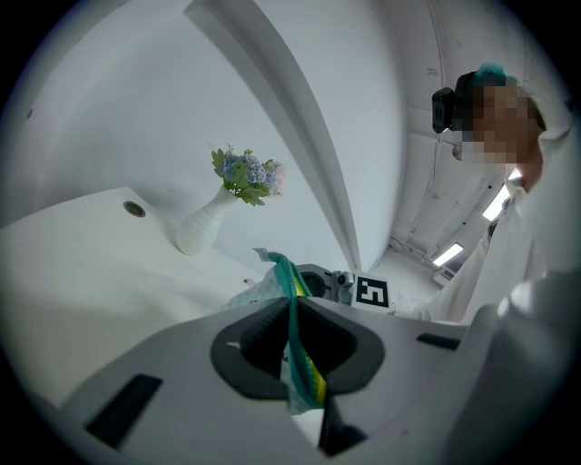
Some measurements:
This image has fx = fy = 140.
[INFO] camera distance the point at (348, 264) minus the point at (290, 221) (mm): 1483
[INFO] the point at (258, 180) distance from viewpoint (mm): 265
[INFO] more distant: the point at (381, 183) or the point at (239, 276): point at (381, 183)
[INFO] the point at (397, 246) depth (from camera) (mm): 4020
[INFO] distance between the point at (258, 180) and the point at (239, 276) (mm): 332
[INFO] the point at (389, 159) depth estimate (mm): 1167
[INFO] the point at (348, 264) to the point at (397, 246) dist (mm): 3069
